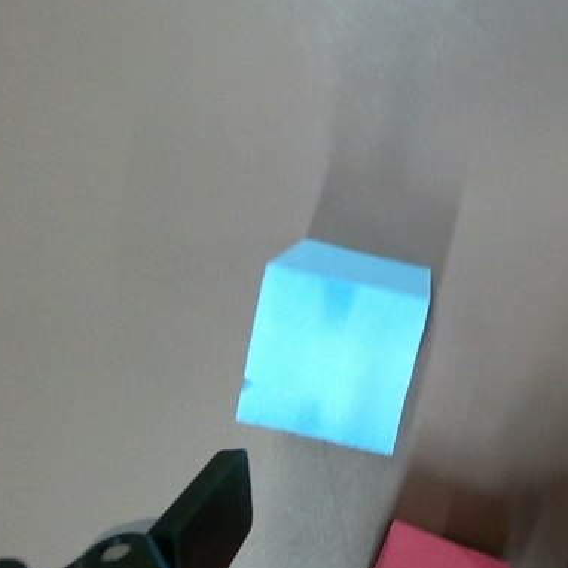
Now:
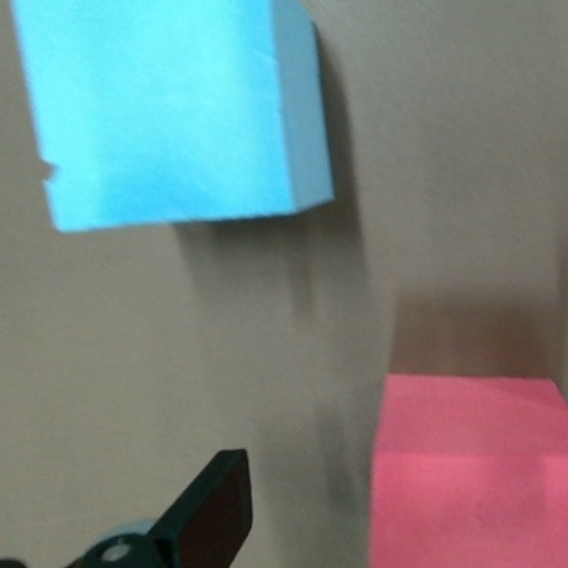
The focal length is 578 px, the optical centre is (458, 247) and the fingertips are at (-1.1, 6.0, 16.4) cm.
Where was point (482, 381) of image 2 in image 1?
[461, 549]
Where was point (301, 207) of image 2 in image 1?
[394, 440]
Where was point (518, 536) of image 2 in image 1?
out of view
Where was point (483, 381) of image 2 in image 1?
[462, 549]
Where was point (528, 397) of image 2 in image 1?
out of view
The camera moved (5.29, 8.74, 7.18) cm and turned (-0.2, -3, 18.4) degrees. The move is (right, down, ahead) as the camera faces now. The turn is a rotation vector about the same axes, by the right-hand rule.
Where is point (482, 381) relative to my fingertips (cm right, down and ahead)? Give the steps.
Match in image 1: (461, 549)
Lens distortion: small
Without the rotation = (461, 549) rotated by (0.2, 3, -18.4) degrees = (586, 527)
Parallax in y = 527 - 381 = 146 px
Pixels from centre = 527 - 247 = 280 px
Depth = (focal length × move down - pixels from centre × move ahead) / parallax = (578 × 8.74 - 280 × 7.18) / 146 = (5051.72 - 2010.4) / 146 = 3041.32 / 146 = 20.8 cm
Right of the camera = (x - centre x) × depth / focal length = (482 - 458) × 20.8 / 578 = 0.9 cm
Down from the camera = (y - centre y) × depth / focal length = (381 - 247) × 20.8 / 578 = 4.8 cm
Offset = (right, down, depth) - fingertips = (0.9, 4.8, 20.8) - (-1.1, 6.0, 16.4) = (2.0, -1.2, 4.4) cm
Between the fingers? no
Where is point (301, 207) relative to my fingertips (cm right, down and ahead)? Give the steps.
Match in image 1: (394, 440)
Lens distortion: small
Without the rotation = (394, 440) rotated by (0.2, 3, -18.4) degrees = (488, 443)
Parallax in y = 443 - 207 = 236 px
Pixels from centre = 443 - 247 = 196 px
Depth = (focal length × move down - pixels from centre × move ahead) / parallax = (578 × 8.74 - 196 × 7.18) / 236 = (5051.72 - 1407.28) / 236 = 3644.44 / 236 = 15.4 cm
Right of the camera = (x - centre x) × depth / focal length = (301 - 458) × 15.4 / 578 = -4.2 cm
Down from the camera = (y - centre y) × depth / focal length = (207 - 247) × 15.4 / 578 = -1.1 cm
Offset = (right, down, depth) - fingertips = (-4.2, -1.1, 15.4) - (-1.1, 6.0, 16.4) = (-3.1, -7.1, -1.0) cm
Between the fingers? no
